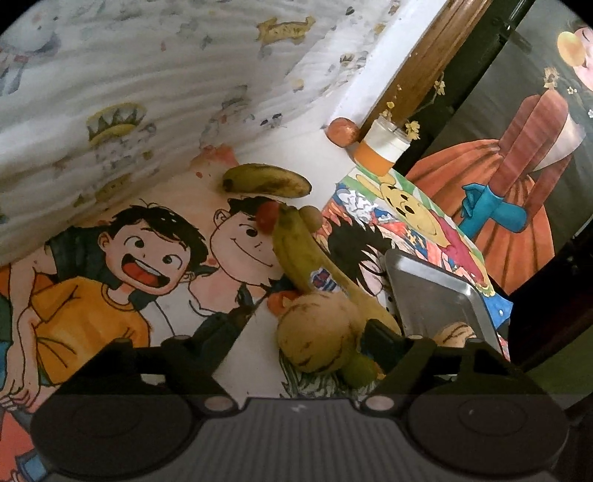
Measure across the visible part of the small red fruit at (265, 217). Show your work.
True size ~ 3.0 cm
Opposite edges: (261, 231), (272, 200)
Size in pixels = sqrt((272 - 261)**2 + (231 - 200)**2) = 33 px
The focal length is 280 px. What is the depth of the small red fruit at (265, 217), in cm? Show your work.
Distance from the camera = focal length * true size / size in pixels = 280 * 3.0 / 33 = 25.5 cm
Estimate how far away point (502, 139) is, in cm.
58.2
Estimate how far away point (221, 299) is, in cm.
17.8
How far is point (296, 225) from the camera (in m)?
0.20
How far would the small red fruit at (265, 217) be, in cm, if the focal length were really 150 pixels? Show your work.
Distance from the camera = focal length * true size / size in pixels = 150 * 3.0 / 33 = 13.6 cm
